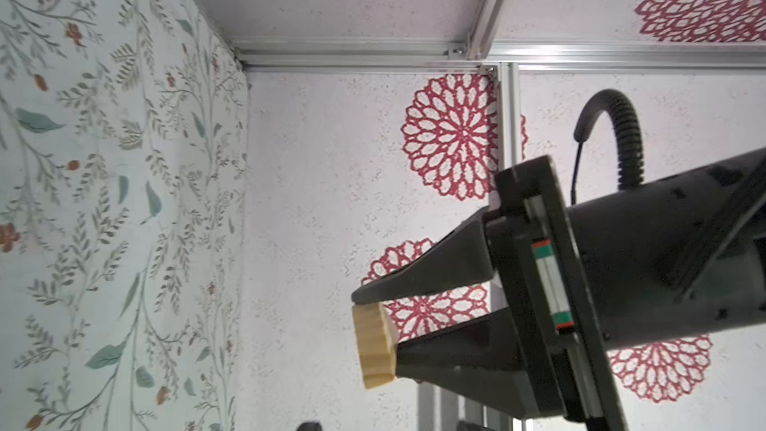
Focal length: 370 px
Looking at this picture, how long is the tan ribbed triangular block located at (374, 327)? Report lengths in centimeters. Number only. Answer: 3.4
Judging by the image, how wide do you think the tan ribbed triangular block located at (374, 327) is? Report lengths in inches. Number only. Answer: 0.7
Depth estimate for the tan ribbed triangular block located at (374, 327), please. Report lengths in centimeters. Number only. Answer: 17.1
